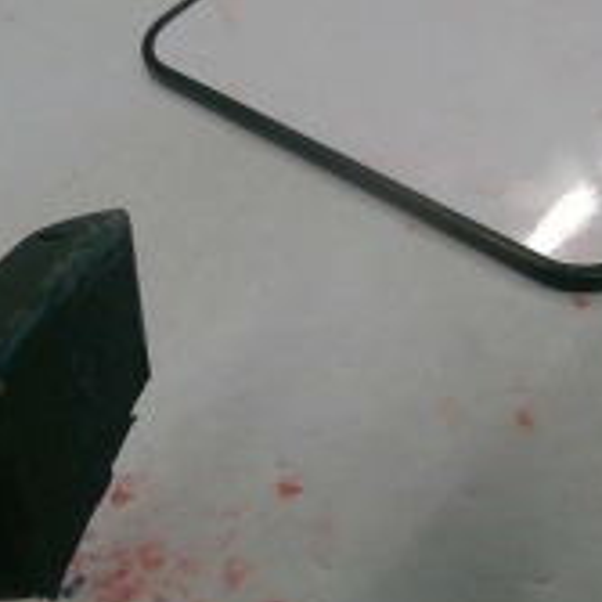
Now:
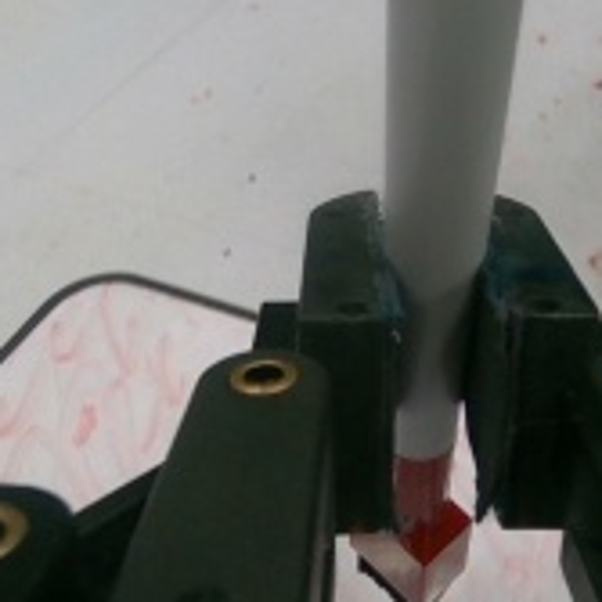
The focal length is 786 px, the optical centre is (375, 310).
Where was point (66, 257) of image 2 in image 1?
out of view
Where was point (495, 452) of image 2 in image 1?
on the gripper
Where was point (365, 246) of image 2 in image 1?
on the gripper
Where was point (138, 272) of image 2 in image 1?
out of view
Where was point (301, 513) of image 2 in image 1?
on the gripper
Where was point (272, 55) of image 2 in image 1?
out of view
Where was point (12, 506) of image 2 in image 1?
on the gripper
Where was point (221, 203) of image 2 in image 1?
out of view
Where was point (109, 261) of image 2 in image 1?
out of view
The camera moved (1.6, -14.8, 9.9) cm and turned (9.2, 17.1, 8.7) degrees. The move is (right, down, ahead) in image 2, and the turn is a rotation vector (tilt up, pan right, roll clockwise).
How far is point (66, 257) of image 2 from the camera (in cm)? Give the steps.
Same point in image 1: out of view, so can't triangulate
Estimated depth ≈ 23.7 cm
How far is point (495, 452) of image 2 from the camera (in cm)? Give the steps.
Same point in image 1: it moves with the camera, so can't triangulate
Estimated depth ≈ 8.5 cm
